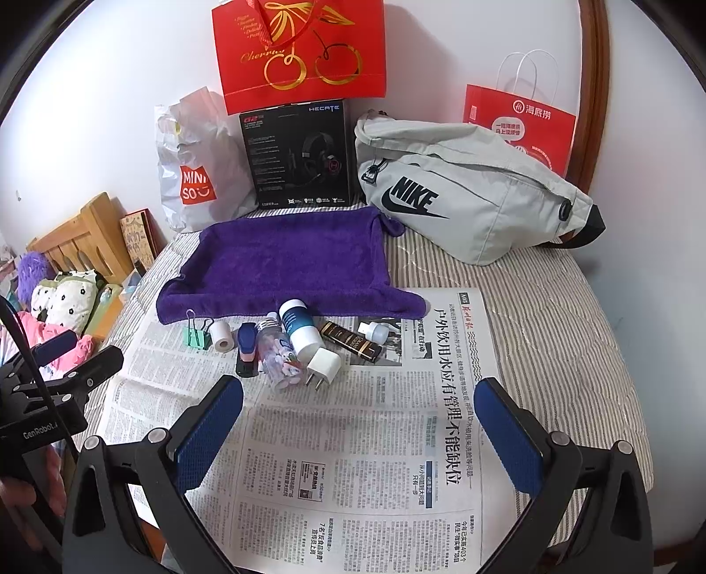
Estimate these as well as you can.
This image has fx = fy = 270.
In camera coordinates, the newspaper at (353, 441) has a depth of 0.241 m.
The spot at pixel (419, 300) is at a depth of 0.339 m.
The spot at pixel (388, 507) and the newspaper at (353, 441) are 0.077 m apart.
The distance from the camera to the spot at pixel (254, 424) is 0.252 m.
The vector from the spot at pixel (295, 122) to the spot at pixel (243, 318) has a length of 0.371 m.
